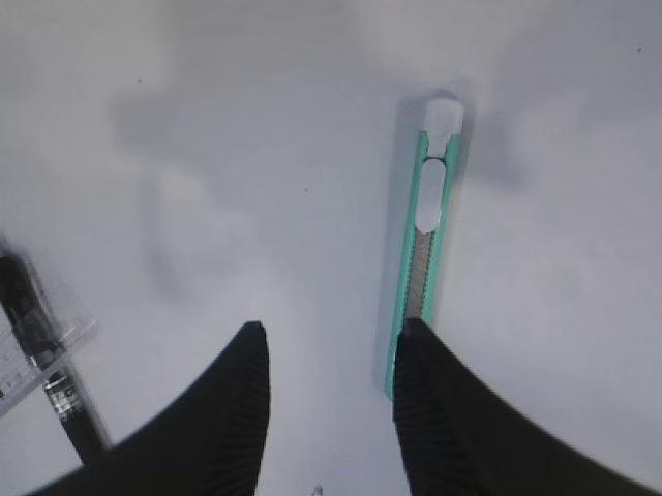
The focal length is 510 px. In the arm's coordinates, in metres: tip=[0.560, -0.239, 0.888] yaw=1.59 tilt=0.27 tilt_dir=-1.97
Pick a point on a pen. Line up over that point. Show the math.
Pen: pixel (41, 357)
Spot straight below the gripper: (379, 221)
Gap right in the picture ≈ -0.158 m
Gap up in the picture ≈ -0.074 m
Picture right, in the arm's axes = (cos(yaw), sin(yaw)) = (cos(1.59), sin(1.59)) = (-0.019, 1.000)
Picture up, in the arm's axes = (-sin(yaw), cos(yaw)) = (-1.000, -0.019)
Move = gap right × picture right + gap up × picture up = -0.158 × (-0.019, 1.000) + (-0.074) × (-1.000, -0.019) = (0.077, -0.157) m
Target = tip + move = (0.560, -0.239) + (0.077, -0.157) = (0.637, -0.396) m
Distance to move = √(0.077² + (-0.157)²) = 0.175 m
Lined up before the move (within 0.02 m)? 0.175 ≥ 0.02, so no
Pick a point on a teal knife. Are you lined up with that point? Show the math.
Teal knife: pixel (426, 245)
Spot straight below the gripper: (379, 221)
Gap right in the picture ≈ 0.020 m
Gap up in the picture ≈ -0.006 m
Picture right, in the arm's axes = (cos(yaw), sin(yaw)) = (cos(1.59), sin(1.59)) = (-0.019, 1.000)
Picture up, in the arm's axes = (-sin(yaw), cos(yaw)) = (-1.000, -0.019)
Move = gap right × picture right + gap up × picture up = 0.020 × (-0.019, 1.000) + (-0.006) × (-1.000, -0.019) = (0.006, 0.020) m
Target = tip + move = (0.560, -0.239) + (0.006, 0.020) = (0.566, -0.219) m
Distance to move = √(0.006² + 0.020²) = 0.021 m
Lined up (within 0.02 m)? 0.021 ≥ 0.02, so no
